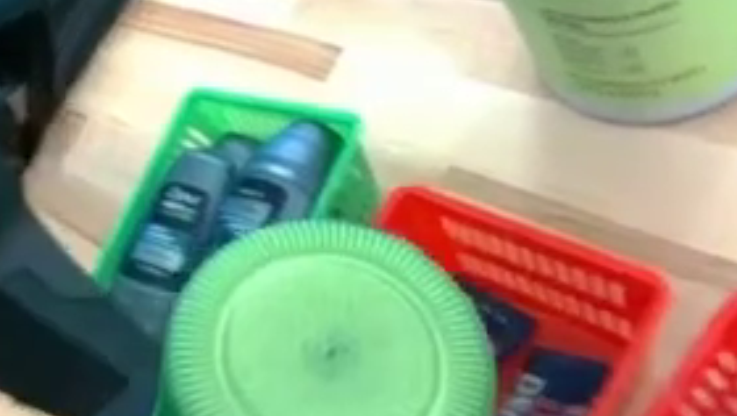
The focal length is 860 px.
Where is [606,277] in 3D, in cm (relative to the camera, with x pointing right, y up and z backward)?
(7.9, -2.5, -31.5)

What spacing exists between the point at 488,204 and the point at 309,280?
0.34 metres

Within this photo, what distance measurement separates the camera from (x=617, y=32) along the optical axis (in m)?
0.34

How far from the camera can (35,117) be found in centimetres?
18.5

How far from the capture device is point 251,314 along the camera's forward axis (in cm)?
6.5

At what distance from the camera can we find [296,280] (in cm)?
6.8

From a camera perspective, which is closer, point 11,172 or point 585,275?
point 11,172

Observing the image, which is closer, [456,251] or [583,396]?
[583,396]

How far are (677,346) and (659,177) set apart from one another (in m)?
0.07

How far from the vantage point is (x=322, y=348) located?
65mm

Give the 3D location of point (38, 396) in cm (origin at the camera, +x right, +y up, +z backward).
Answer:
(-6.2, -3.5, -15.2)

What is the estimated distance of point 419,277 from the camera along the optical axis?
0.07 m

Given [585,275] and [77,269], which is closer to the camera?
[77,269]

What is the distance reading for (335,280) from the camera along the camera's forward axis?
69 millimetres

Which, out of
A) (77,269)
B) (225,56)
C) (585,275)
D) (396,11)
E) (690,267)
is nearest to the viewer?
(77,269)

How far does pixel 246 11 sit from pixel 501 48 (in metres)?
0.18

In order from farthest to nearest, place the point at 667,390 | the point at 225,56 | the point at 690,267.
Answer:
the point at 225,56 → the point at 690,267 → the point at 667,390

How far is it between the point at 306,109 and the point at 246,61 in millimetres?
133

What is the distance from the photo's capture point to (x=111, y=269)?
405 millimetres

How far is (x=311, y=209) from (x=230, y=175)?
0.05 meters

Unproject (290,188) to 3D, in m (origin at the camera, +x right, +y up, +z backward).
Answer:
(-0.035, 0.008, -0.375)

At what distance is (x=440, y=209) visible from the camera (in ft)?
1.16

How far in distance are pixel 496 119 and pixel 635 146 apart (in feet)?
0.21
